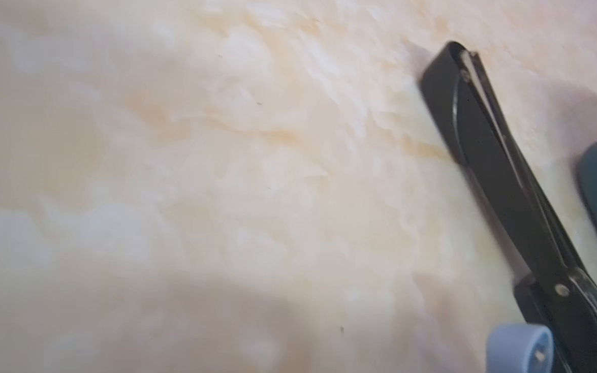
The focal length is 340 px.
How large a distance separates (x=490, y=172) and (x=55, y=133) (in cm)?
20.7

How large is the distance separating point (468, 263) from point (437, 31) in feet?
0.540

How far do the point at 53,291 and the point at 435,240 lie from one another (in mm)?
164

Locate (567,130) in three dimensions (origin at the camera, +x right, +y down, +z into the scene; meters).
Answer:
(0.237, -0.045, 0.297)

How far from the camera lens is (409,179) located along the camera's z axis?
0.186 metres

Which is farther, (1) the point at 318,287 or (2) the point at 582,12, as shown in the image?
(2) the point at 582,12

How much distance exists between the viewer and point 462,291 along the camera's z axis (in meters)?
0.172

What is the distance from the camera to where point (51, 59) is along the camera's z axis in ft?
0.421

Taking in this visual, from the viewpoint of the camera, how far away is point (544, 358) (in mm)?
128

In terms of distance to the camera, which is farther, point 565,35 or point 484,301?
point 565,35

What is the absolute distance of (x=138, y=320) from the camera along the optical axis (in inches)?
4.22

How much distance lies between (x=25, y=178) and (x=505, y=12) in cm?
38.5

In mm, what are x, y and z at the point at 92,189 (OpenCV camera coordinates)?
(-69, 1, 117)

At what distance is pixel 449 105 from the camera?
0.673 feet

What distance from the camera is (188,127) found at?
14.1 centimetres

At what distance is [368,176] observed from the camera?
0.174 m

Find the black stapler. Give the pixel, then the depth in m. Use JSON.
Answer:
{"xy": [497, 164], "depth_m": 0.190}
